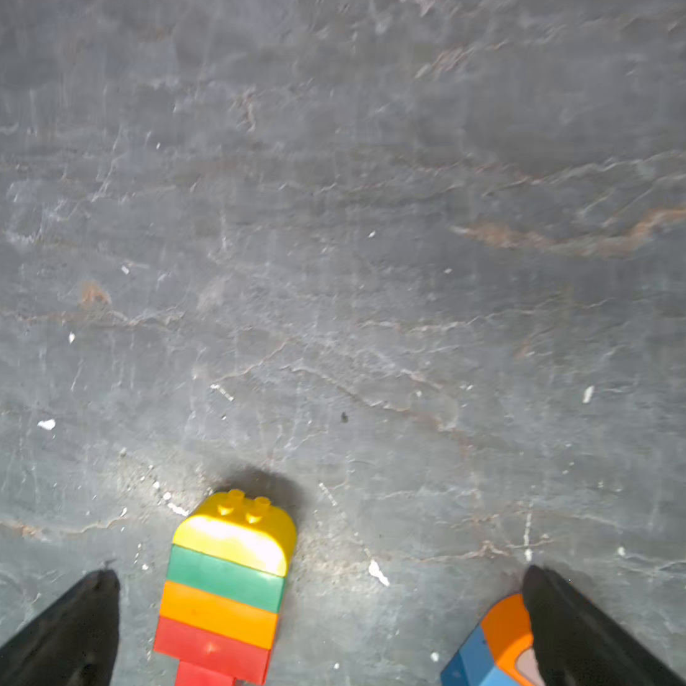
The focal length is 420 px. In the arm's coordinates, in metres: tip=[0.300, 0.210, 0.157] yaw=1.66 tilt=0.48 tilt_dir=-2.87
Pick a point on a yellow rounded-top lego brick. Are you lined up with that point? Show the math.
Yellow rounded-top lego brick: pixel (242, 530)
Spot straight below the gripper: (350, 452)
Offset right in the picture ≈ -0.055 m
Offset up in the picture ≈ -0.034 m
Picture right, in the arm's axes = (cos(yaw), sin(yaw)) = (cos(1.66), sin(1.66)) = (-0.089, 0.996)
Picture up, in the arm's axes = (-sin(yaw), cos(yaw)) = (-0.996, -0.089)
Move = offset right × picture right + offset up × picture up = -0.055 × (-0.089, 0.996) + (-0.034) × (-0.996, -0.089) = (0.039, -0.052) m
New position = tip + move = (0.300, 0.210) + (0.039, -0.052) = (0.339, 0.158) m
Distance to move = √(0.039² + (-0.052)²) = 0.065 m
Lined up (within 0.02 m)? 0.065 ≥ 0.02, so no
